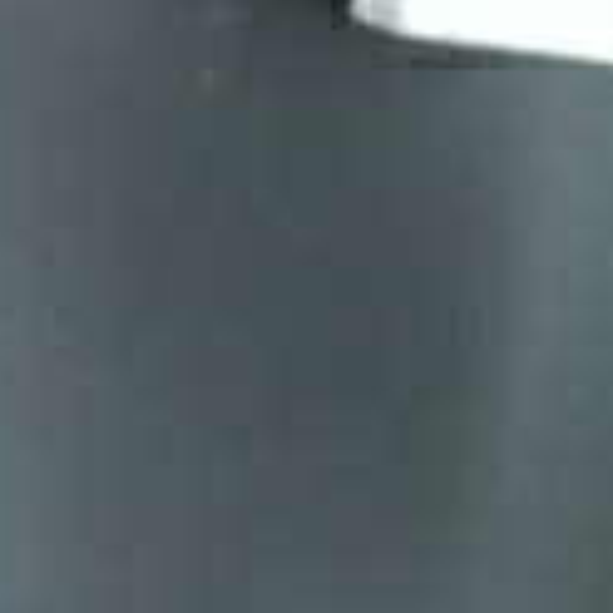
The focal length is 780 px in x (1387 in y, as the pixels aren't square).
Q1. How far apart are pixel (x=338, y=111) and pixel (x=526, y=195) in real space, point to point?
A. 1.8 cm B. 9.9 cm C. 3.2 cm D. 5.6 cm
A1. C.

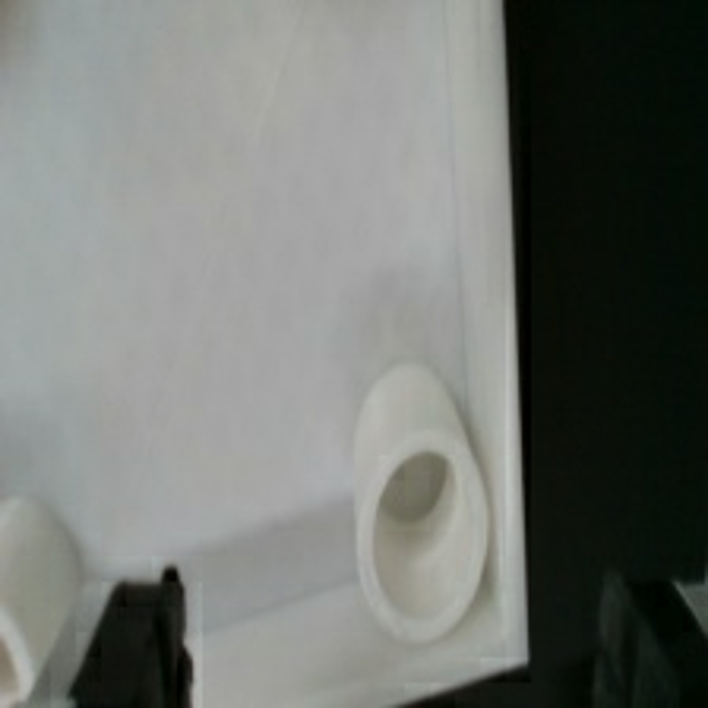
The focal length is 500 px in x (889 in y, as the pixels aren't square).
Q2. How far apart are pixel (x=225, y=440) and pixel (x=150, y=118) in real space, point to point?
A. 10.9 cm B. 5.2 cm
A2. B.

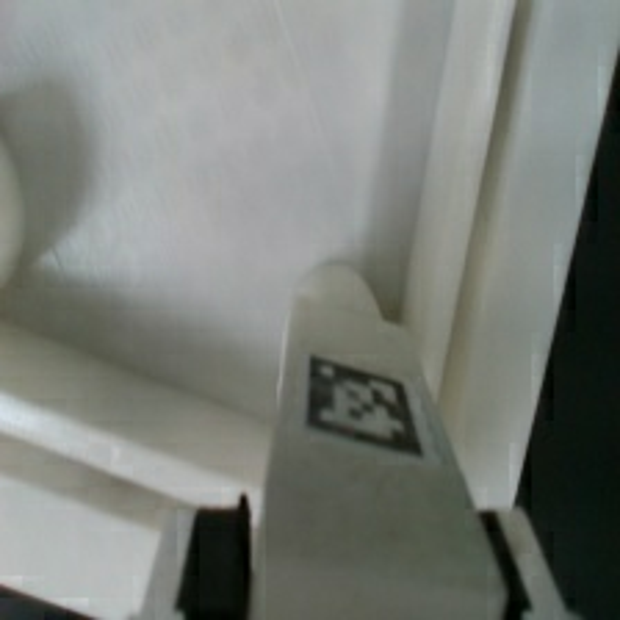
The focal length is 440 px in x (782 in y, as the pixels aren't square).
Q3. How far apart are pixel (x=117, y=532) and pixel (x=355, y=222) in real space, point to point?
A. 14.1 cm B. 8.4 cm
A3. B.

